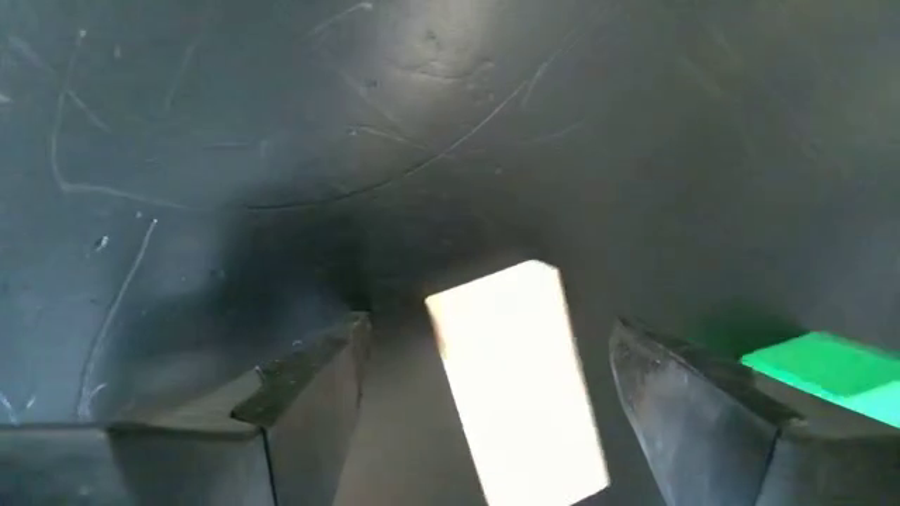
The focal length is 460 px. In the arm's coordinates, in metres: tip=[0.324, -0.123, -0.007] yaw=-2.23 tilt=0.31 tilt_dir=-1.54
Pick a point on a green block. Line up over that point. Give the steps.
Green block: pixel (841, 371)
Spot straight below the gripper: (495, 336)
Gap right in the picture ≈ 0.084 m
Gap up in the picture ≈ -0.010 m
Picture right, in the arm's axes = (cos(yaw), sin(yaw)) = (cos(-2.23), sin(-2.23)) = (-0.612, -0.790)
Picture up, in the arm's axes = (-sin(yaw), cos(yaw)) = (0.790, -0.612)
Move = gap right * picture right + gap up * picture up = 0.084 * (-0.612, -0.790) + (-0.010) * (0.790, -0.612) = (-0.059, -0.060) m
Target = tip + move = (0.324, -0.123) + (-0.059, -0.060) = (0.265, -0.183) m
Length of the move = sqrt((-0.059)^2 + (-0.060)^2) = 0.084 m
Lined up before moving (within 0.02 m)? 0.084 >= 0.02, so no
